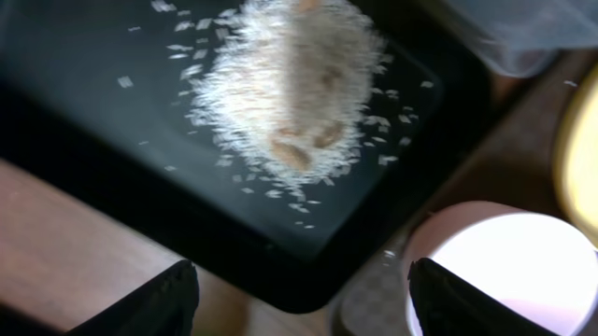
From the viewpoint of this photo, the black tray located at 78,121 is 0.19 m away.
Relative to my fingers, the black tray located at 78,121 is on my left.
